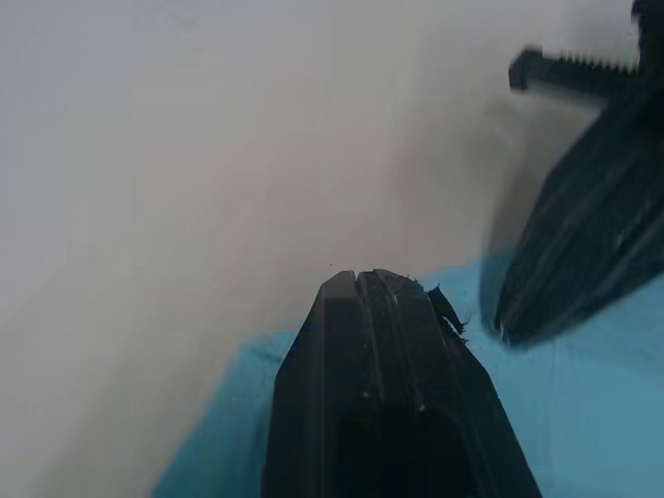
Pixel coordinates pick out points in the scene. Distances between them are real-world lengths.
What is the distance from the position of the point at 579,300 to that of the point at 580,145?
35mm

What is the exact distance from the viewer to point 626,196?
3.12 inches

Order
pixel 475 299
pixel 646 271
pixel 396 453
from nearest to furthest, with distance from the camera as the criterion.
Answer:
pixel 396 453 → pixel 646 271 → pixel 475 299

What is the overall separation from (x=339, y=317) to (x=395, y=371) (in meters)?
0.013

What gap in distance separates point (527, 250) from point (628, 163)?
26 millimetres

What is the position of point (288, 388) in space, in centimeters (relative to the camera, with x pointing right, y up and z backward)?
(-0.7, -2.2, -6.3)

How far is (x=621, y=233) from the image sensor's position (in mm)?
78

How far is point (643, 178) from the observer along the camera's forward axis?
79 millimetres

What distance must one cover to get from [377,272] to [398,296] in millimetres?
12

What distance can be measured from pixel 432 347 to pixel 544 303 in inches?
1.41

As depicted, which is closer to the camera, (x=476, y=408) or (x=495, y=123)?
(x=476, y=408)

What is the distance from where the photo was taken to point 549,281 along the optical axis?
0.084 meters

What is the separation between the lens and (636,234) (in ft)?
0.250

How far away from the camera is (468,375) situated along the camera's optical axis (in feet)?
0.206

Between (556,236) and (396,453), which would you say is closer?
(396,453)

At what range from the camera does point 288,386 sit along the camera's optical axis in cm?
6.4

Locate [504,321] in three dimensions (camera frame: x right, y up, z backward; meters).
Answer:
(0.039, -0.016, -0.091)

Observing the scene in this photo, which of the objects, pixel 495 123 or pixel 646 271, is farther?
pixel 495 123

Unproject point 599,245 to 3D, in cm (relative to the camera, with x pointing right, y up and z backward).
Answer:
(5.3, 0.1, -8.0)

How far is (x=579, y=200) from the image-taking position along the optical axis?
0.272 feet

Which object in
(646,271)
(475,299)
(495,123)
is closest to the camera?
(646,271)

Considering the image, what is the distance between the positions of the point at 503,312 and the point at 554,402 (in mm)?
23

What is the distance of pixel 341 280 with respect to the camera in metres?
0.082
